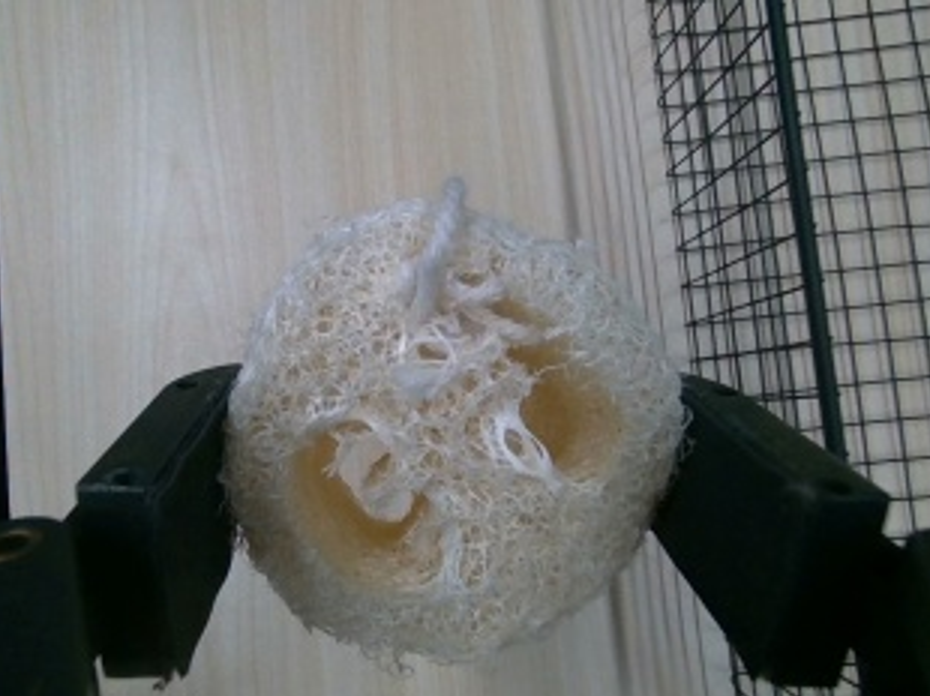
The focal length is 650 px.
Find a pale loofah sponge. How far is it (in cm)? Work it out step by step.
Position in the image: (454, 430)
Edge pixels: (338, 636), (551, 240)
Apparent span = √((551 − 338)² + (636 − 240)²) = 450 px
Real span ≈ 5.0 cm
Depth = focal length × real span / apparent span = 650 × 5.0 / 450 = 7.2 cm
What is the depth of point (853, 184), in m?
0.226
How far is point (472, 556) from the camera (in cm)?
7.1
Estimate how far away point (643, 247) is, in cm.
22.9
